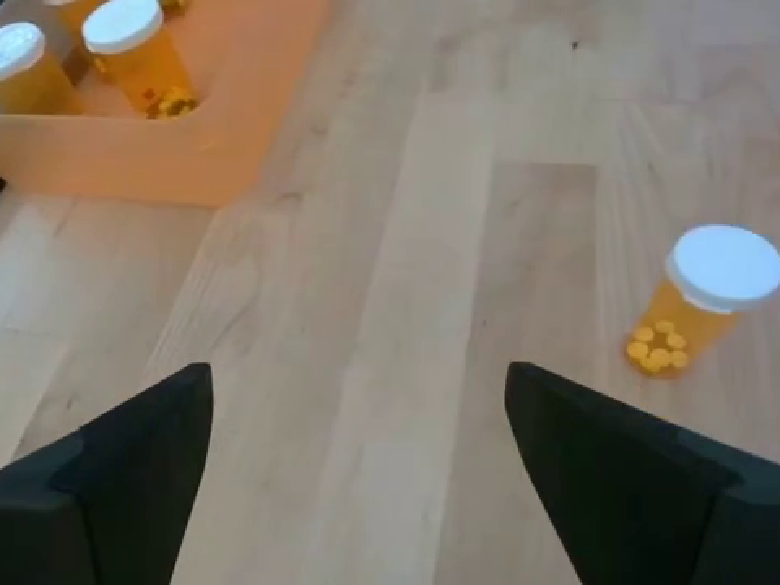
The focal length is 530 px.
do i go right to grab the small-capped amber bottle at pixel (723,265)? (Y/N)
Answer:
Y
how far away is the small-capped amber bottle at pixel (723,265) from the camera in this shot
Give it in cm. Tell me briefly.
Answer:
About 14.8 centimeters.
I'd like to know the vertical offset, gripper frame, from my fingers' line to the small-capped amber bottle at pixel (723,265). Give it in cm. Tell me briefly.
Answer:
Nudge it 1.3 centimeters up.
